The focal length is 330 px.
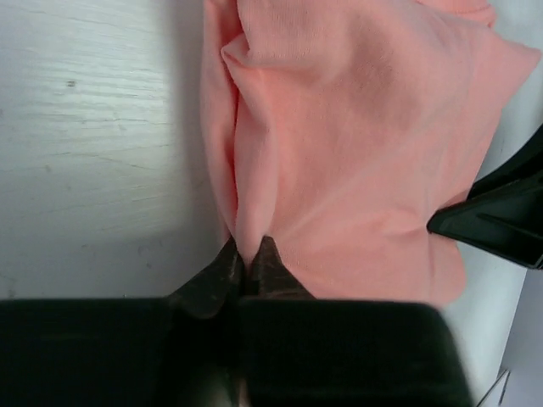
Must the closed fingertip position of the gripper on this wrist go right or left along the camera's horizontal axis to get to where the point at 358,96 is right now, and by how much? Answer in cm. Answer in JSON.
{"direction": "right", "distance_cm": 4.5}

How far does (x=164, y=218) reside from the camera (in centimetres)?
12.9

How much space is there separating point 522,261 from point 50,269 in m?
0.29

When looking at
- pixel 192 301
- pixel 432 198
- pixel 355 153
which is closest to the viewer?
pixel 192 301

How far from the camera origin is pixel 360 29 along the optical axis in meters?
0.12

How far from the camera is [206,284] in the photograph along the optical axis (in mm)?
90

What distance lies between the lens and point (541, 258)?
237 millimetres

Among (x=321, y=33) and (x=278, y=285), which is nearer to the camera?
(x=278, y=285)

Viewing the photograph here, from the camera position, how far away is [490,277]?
437 mm

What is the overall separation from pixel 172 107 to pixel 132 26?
0.03 metres

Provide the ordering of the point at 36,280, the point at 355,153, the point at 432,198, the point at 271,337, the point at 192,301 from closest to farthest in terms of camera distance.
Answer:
the point at 271,337 < the point at 192,301 < the point at 36,280 < the point at 355,153 < the point at 432,198

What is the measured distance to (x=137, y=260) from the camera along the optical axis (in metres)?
0.13

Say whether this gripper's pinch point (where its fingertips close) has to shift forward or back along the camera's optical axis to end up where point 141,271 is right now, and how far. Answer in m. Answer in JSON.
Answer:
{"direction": "back", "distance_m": 0.021}

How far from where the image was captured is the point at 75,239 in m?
0.11

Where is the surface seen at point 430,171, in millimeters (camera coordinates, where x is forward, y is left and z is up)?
(206, -103, 22)

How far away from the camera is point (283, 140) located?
5.46 inches

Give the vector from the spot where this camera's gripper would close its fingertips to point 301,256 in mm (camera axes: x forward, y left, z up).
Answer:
(18, -24, -8)

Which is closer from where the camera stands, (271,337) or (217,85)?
(271,337)

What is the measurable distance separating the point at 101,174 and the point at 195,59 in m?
0.05

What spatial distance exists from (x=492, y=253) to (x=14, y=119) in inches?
11.61

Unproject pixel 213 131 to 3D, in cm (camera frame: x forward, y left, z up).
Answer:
(12.4, 1.9, 2.8)

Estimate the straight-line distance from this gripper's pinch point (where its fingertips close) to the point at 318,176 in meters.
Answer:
0.04

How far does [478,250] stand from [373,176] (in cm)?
29.0

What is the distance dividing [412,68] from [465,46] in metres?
0.06

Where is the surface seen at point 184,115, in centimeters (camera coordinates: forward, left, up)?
(12.4, 3.0, 3.4)

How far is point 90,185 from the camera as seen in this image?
0.360 feet
